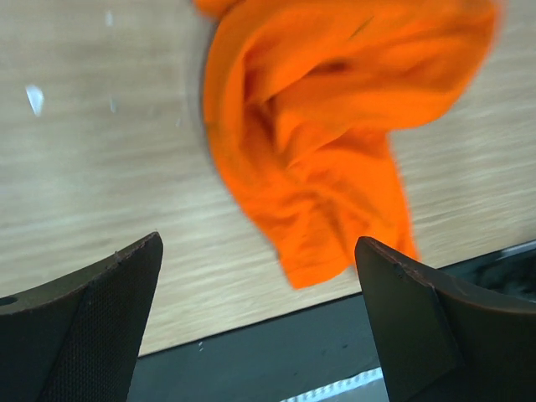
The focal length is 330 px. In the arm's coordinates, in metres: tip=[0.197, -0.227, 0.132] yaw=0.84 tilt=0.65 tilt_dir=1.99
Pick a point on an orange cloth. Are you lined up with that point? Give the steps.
Orange cloth: at (311, 79)
Going straight down, the gripper lands at: (216, 183)
Gap right in the picture ≈ 0.056 m
Gap up in the picture ≈ 0.076 m
Picture right, in the arm's axes = (cos(yaw), sin(yaw)) = (cos(0.84), sin(0.84)) = (0.667, 0.745)
Picture up, in the arm's axes = (-sin(yaw), cos(yaw)) = (-0.745, 0.667)
Move = gap right × picture right + gap up × picture up = 0.056 × (0.667, 0.745) + 0.076 × (-0.745, 0.667) = (-0.019, 0.092) m
New position = tip + move = (0.197, -0.227) + (-0.019, 0.092) = (0.178, -0.135) m
Distance to move = √((-0.019)² + 0.092²) = 0.094 m
Lined up (within 0.02 m)? 0.094 ≥ 0.02, so no
